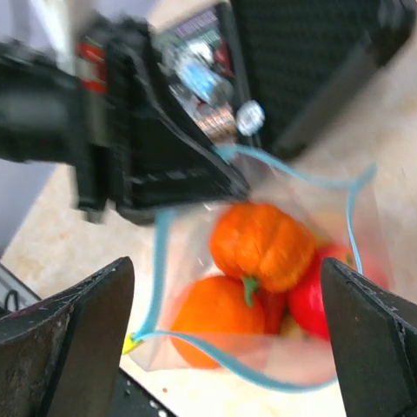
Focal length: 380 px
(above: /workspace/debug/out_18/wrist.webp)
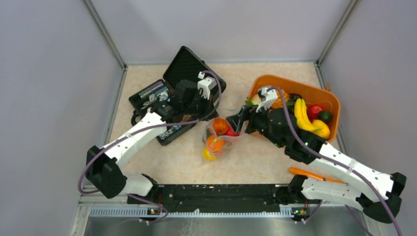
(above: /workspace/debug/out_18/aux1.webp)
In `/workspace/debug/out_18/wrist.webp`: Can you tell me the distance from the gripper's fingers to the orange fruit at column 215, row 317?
142 millimetres
